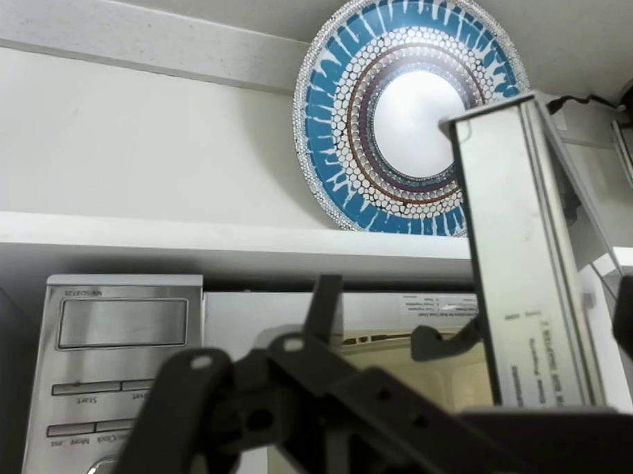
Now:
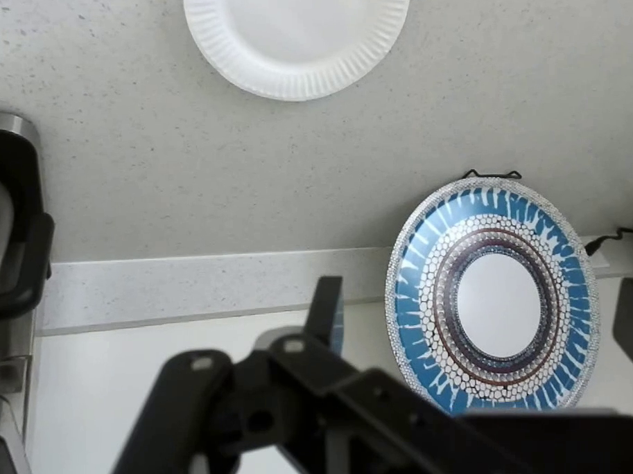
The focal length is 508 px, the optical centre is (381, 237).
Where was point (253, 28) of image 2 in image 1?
out of view
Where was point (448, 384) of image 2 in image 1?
[346, 185]
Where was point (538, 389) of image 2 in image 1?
[438, 215]
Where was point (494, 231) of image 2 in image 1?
[436, 49]
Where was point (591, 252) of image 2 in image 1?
[552, 111]
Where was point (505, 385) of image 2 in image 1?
[405, 202]
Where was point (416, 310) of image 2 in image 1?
[329, 106]
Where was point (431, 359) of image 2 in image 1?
[334, 157]
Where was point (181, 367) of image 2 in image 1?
on the gripper
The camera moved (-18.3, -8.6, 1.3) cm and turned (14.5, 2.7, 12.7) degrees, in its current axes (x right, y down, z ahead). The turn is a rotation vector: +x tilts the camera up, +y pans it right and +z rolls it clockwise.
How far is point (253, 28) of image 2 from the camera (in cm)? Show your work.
Match in image 1: out of view, so can't triangulate
Estimated depth: about 51.8 cm
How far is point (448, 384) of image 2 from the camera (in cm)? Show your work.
Match in image 1: (346, 185)
Lens distortion: small
Without the rotation = (346, 185) rotated by (-14.5, -2.7, -12.7) degrees = (325, 325)
Parallax in x = 325 - 448 = -123 px
Pixels from centre = 325 - 381 = -56 px
Depth = (focal length * move right - pixels from centre * move ahead) / parallax = (508 * (-18.3) - (-56) * 1.3) / (-123) = (-9296.4 - (-72.8)) / (-123) = -9223.6 / (-123) = 75.0 cm
